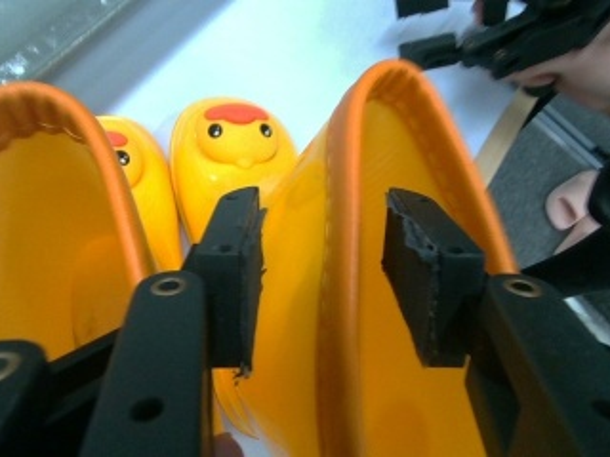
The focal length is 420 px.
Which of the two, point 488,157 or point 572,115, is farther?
point 572,115

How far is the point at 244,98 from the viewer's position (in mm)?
296

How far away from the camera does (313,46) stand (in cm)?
32.2

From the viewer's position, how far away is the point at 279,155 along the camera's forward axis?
0.243m

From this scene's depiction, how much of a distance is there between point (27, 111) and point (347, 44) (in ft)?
0.943

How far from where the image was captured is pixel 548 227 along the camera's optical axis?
4.068 feet

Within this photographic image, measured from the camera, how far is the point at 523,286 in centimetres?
7.8

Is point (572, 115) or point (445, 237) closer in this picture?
point (445, 237)

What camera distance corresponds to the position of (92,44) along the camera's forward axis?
27.3cm

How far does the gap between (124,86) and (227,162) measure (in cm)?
10.6

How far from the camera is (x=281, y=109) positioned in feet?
0.993

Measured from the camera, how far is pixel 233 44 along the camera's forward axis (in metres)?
0.303

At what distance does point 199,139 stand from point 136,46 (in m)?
0.109

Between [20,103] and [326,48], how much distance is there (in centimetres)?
27.6

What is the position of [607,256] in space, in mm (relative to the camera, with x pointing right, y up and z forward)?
(372, -34, 512)

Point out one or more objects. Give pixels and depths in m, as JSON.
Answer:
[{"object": "duck faces", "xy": [237, 134], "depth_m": 0.232}]

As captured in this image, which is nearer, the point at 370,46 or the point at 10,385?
the point at 10,385

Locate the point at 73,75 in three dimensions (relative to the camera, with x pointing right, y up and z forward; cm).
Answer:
(-15.1, 10.0, 26.5)
